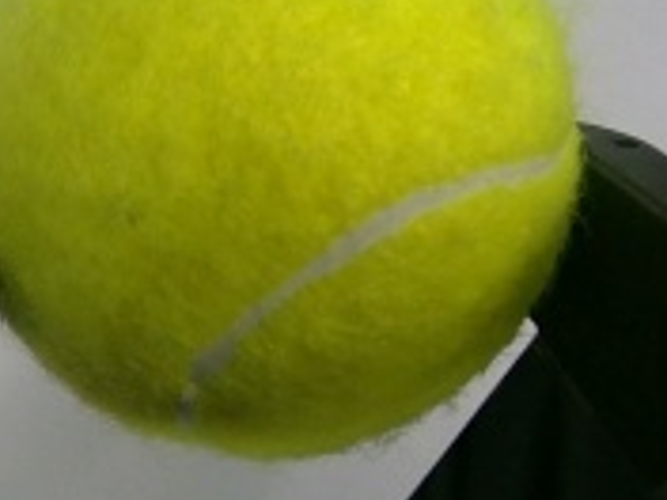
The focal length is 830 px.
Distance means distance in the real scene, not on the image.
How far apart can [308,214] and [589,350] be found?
53mm

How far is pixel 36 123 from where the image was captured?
2.44 inches

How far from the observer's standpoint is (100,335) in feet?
0.218

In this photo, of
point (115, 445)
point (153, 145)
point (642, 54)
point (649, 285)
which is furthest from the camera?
point (642, 54)

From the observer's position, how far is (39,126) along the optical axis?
0.203 ft

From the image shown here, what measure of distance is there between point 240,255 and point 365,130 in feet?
0.042

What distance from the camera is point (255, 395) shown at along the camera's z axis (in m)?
0.068

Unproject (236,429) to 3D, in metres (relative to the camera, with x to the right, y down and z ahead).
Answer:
(-0.009, 0.016, 0.072)

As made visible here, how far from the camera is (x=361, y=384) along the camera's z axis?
0.070 m

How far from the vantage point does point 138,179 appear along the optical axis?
0.059 m

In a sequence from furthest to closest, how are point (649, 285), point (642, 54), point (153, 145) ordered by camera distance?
point (642, 54) > point (649, 285) > point (153, 145)

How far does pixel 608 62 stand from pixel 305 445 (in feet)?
0.716

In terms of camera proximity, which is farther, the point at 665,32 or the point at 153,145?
the point at 665,32

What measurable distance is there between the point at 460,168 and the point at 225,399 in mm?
26

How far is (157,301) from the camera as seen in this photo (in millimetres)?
63

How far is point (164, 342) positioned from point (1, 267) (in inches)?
0.76

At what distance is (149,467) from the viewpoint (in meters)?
0.212

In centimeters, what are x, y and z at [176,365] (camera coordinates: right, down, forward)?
(-1.3, 0.9, 6.6)

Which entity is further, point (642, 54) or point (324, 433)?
point (642, 54)

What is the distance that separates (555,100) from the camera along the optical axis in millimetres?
71

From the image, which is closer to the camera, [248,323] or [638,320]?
[248,323]

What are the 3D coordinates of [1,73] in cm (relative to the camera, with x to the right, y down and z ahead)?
(-2.7, -1.5, 6.5)

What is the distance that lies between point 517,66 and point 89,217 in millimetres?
35
